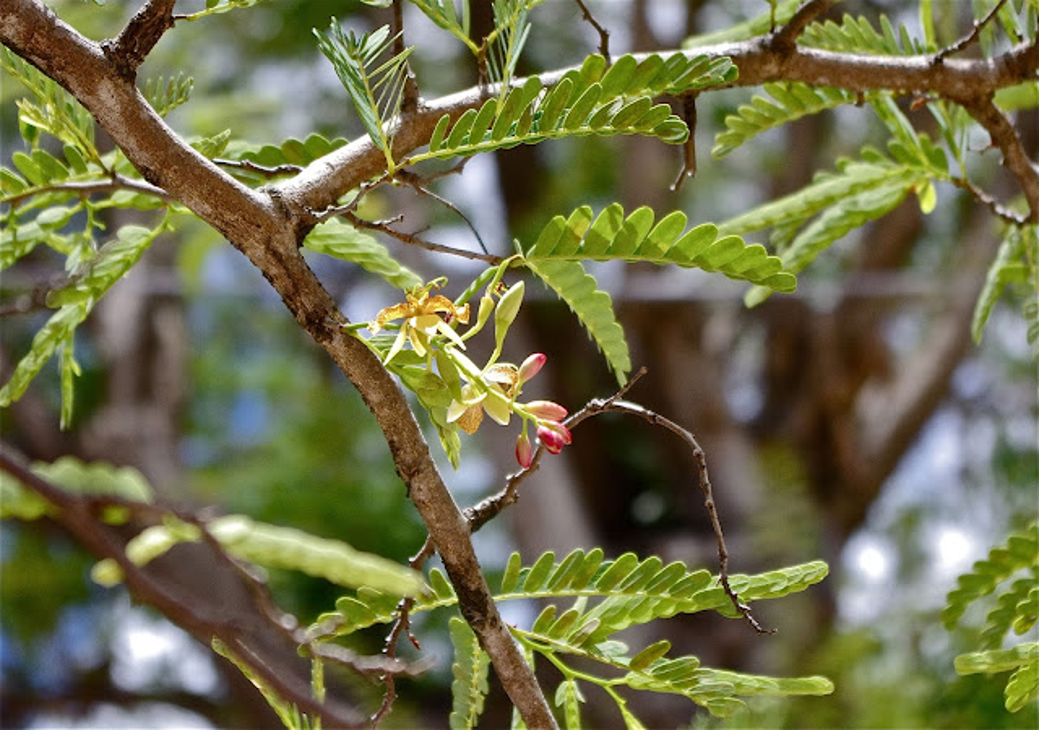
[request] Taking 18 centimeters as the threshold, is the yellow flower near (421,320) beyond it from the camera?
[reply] Yes.
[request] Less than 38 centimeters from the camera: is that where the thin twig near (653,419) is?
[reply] No.
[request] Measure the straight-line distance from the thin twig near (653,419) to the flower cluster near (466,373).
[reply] 6.8 centimeters.
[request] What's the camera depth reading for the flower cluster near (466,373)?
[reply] 44.6 centimeters.
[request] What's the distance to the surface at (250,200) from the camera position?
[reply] 42.4 centimeters.
